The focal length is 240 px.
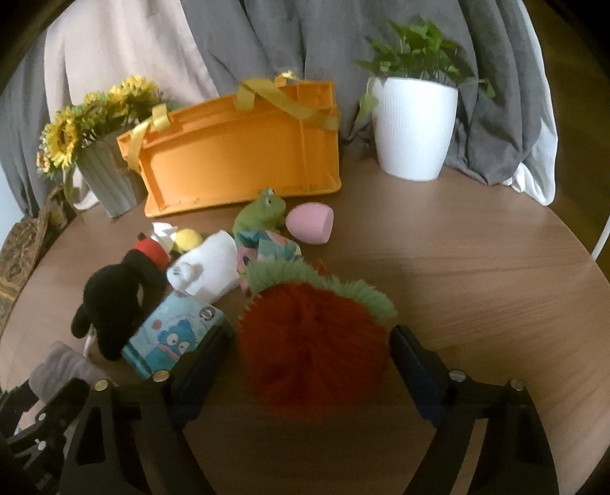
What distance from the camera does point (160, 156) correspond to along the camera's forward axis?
238 millimetres

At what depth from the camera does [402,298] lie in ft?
0.548

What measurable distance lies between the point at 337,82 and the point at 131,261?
1.347 ft

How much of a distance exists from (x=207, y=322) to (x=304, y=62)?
46.4 centimetres

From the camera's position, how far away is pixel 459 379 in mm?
64

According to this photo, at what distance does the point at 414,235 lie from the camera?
22.1 cm

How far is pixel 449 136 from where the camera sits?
26.7 cm

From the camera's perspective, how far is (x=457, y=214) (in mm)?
247

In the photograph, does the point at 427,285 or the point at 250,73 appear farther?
the point at 250,73

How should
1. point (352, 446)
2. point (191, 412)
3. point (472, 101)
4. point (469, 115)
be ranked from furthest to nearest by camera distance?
point (469, 115) → point (472, 101) → point (352, 446) → point (191, 412)

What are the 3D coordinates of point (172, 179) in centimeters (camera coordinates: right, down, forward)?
(-18.4, -11.2, 26.5)

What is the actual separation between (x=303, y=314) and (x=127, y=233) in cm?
35.0

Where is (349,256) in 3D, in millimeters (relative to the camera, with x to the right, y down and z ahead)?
(36, -5, 205)

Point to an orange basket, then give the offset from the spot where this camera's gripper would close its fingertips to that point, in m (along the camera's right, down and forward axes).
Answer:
(244, 160), offset (-0.078, -0.157, 0.124)

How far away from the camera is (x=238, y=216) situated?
22.9 cm

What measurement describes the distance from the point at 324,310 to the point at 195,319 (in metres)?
0.088

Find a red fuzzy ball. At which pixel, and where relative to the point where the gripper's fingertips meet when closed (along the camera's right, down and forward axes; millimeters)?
[313,343], offset (0, -6, -44)

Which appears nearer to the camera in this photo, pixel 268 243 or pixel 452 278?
pixel 268 243

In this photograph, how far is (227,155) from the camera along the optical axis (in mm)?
248
